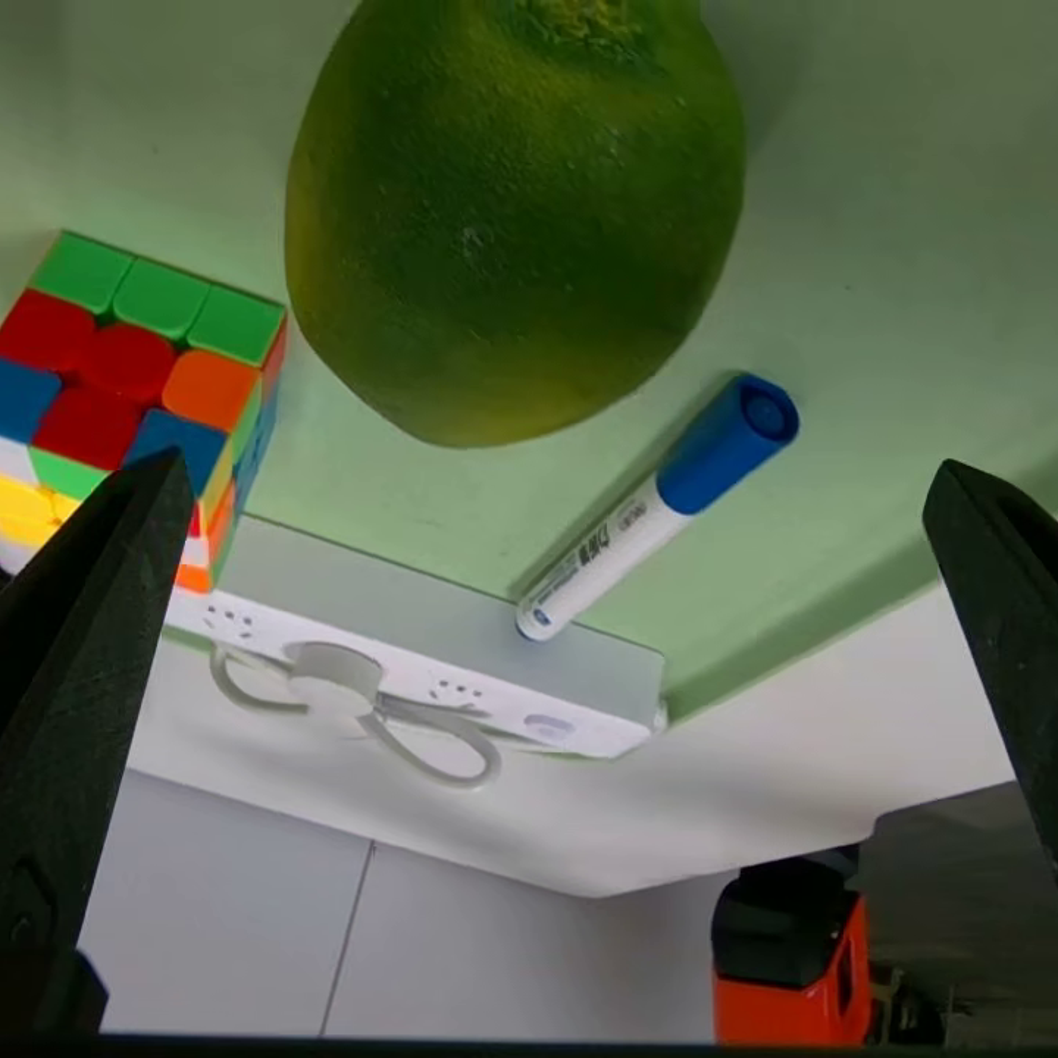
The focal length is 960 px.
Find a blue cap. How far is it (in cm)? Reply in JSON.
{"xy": [744, 428], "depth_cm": 20.8}
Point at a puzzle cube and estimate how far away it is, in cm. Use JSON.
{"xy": [131, 362], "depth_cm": 20.9}
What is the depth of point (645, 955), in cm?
87.1
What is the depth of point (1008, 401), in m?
0.200
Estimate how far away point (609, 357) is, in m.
0.134
